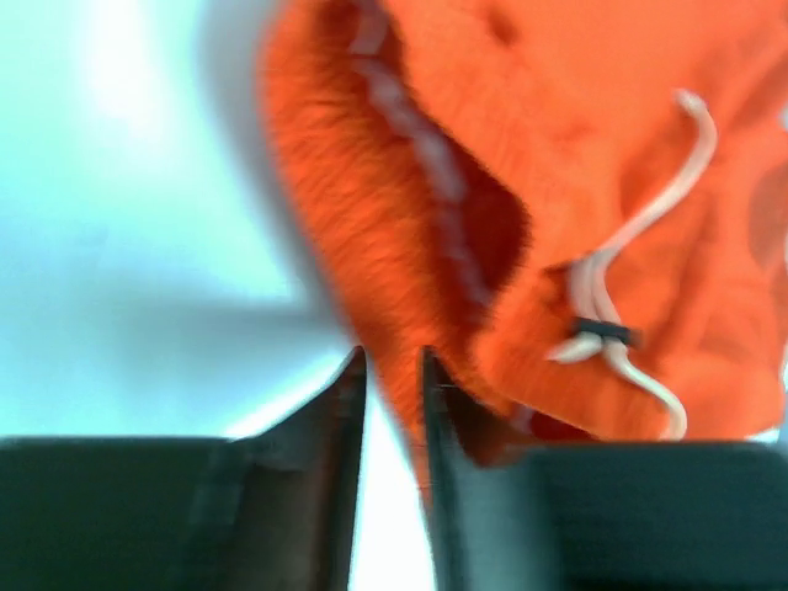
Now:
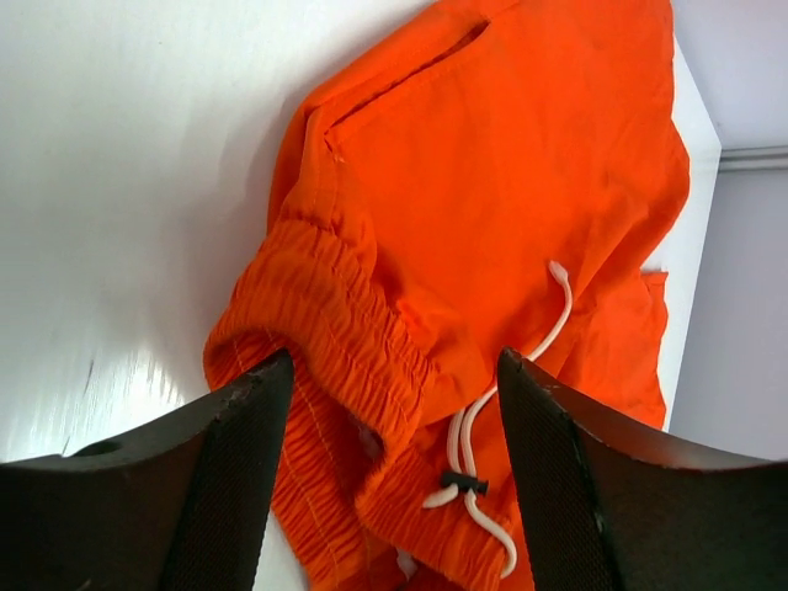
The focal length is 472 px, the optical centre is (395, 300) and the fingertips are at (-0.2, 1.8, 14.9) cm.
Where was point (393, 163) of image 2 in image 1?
out of view
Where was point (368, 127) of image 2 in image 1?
out of view
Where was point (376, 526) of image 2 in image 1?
[503, 383]
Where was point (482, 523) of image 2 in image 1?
[636, 380]
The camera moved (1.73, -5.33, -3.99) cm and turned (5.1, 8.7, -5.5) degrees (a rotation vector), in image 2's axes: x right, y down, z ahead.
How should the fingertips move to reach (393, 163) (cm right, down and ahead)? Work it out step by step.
Match in image 1: out of view, so can't triangulate
Depth ≈ 21.0 cm
Right of the camera = (x − centre x) × depth ÷ focal length = (393 − 395) × 21.0 ÷ 472 = -0.1 cm
Down from the camera = (y − centre y) × depth ÷ focal length = (163 − 300) × 21.0 ÷ 472 = -6.1 cm
Offset = (right, down, depth) − fingertips = (-0.1, -6.1, 21.0) − (-0.2, 1.8, 14.9) = (0.1, -7.9, 6.1) cm
Between the fingers? no
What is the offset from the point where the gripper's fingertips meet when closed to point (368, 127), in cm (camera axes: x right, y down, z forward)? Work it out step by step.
Match in image 1: out of view, so can't triangulate
Depth ≈ 19.9 cm
Right of the camera = (x − centre x) × depth ÷ focal length = (368 − 395) × 19.9 ÷ 472 = -1.1 cm
Down from the camera = (y − centre y) × depth ÷ focal length = (127 − 300) × 19.9 ÷ 472 = -7.3 cm
Offset = (right, down, depth) − fingertips = (-1.1, -7.3, 19.9) − (-0.2, 1.8, 14.9) = (-0.9, -9.1, 5.0) cm
Between the fingers? no
